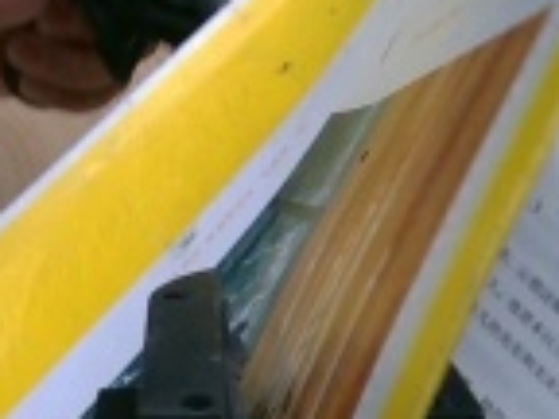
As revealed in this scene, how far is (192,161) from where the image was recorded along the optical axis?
0.148 meters

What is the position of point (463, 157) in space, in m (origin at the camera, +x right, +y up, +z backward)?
(0.018, 0.005, -0.084)

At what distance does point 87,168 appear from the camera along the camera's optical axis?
148 mm

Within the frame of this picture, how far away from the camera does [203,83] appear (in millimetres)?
160

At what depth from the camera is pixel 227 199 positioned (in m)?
0.140

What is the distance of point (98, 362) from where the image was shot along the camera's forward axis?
0.401 ft

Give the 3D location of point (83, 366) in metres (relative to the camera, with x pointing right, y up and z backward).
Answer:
(-0.030, -0.024, -0.124)

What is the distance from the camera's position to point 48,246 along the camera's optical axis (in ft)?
0.449

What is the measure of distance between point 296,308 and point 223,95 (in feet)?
0.225

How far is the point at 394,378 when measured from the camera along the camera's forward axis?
7.4cm

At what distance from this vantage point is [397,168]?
9.5cm

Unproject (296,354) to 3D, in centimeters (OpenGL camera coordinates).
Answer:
(0.2, -1.6, -9.2)

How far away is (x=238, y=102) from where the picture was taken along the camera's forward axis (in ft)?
0.511

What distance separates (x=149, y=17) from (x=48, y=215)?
0.241 feet

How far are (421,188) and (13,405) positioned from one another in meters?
0.076
